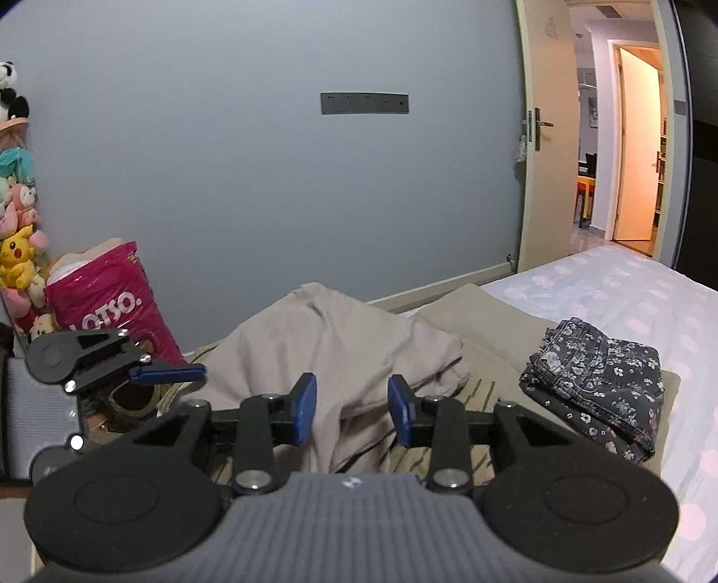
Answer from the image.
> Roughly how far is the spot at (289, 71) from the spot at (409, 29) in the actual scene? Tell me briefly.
~59.4 cm
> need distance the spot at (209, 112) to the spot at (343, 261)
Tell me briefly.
84.9 cm or so.
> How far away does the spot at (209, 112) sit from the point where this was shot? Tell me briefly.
The camera is 97.6 cm from the spot at (209, 112).
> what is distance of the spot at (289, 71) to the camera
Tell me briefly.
102.5 cm.
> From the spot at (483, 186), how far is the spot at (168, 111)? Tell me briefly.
It comes to 153.7 cm.
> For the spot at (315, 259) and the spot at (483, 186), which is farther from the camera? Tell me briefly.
Farther: the spot at (483, 186)
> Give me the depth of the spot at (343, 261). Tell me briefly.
Roughly 148.0 cm from the viewpoint.
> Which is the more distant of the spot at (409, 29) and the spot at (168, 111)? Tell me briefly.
Probably the spot at (409, 29).
